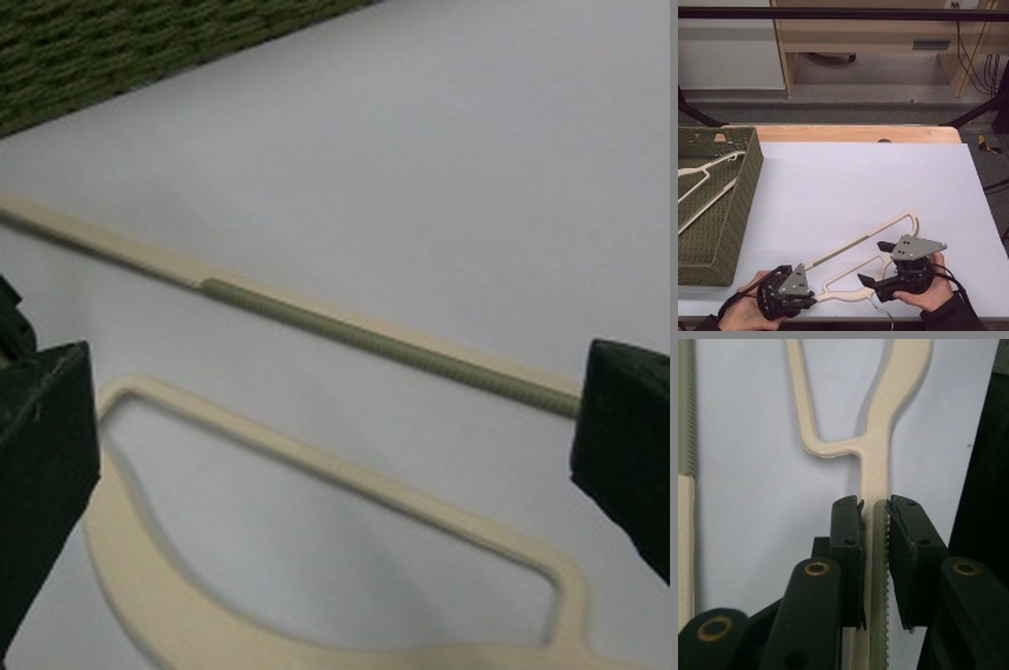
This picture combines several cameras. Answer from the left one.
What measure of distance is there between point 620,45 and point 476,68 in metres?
0.08

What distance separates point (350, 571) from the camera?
6.44 inches

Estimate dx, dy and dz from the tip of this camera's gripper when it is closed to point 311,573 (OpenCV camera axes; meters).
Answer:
(-0.006, 0.058, 0.051)

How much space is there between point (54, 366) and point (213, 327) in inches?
5.53

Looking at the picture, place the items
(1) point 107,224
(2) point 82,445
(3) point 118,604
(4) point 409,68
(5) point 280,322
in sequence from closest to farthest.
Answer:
(2) point 82,445 → (3) point 118,604 → (5) point 280,322 → (1) point 107,224 → (4) point 409,68

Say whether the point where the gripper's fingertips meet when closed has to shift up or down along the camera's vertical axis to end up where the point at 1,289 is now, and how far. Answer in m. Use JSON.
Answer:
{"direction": "up", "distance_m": 0.022}

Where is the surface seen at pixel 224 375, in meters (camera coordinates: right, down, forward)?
(-0.038, 0.014, 0.208)

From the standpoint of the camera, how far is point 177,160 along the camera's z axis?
29.5 cm

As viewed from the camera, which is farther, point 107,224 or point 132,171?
point 132,171

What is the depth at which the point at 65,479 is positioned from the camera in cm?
8.3

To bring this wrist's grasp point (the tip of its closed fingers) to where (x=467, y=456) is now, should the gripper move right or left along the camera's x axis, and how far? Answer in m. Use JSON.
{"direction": "right", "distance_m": 0.040}

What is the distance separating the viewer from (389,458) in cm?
18.6

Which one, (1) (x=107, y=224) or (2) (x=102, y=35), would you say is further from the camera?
(2) (x=102, y=35)

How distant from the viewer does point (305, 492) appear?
179 millimetres

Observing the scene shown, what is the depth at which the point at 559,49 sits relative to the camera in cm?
35.2

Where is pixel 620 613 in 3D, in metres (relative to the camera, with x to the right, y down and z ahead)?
(0.071, 0.069, 0.157)

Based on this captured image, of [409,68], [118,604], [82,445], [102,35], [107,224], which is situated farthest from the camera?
[409,68]

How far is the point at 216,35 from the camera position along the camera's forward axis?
350 mm

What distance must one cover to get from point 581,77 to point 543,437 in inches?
9.01

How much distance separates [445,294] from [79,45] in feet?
0.78

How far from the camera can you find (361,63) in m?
0.35

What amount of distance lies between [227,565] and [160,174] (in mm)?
195

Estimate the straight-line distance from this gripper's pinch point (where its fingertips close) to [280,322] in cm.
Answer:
11.2

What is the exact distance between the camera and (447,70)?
1.117ft

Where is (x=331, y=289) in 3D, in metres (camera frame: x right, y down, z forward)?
(-0.002, -0.018, 0.234)

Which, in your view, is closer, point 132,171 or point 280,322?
point 280,322

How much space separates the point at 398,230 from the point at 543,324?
0.07 metres
